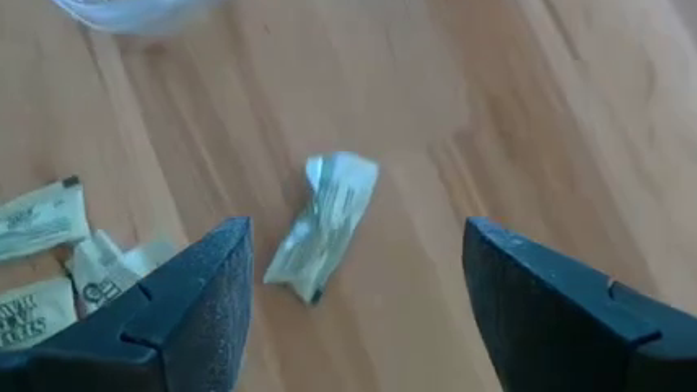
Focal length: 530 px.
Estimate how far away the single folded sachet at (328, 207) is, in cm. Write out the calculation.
Real size ≈ 6.0 cm
Opposite edges: (296, 294), (348, 154)
Apparent size = √((348 − 296)² + (294 − 154)²) = 149 px
Depth = focal length × real size ÷ apparent size = 530 × 6.0 ÷ 149 = 21.3 cm
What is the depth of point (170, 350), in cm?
6.2
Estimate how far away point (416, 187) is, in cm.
21.3
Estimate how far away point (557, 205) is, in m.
0.208
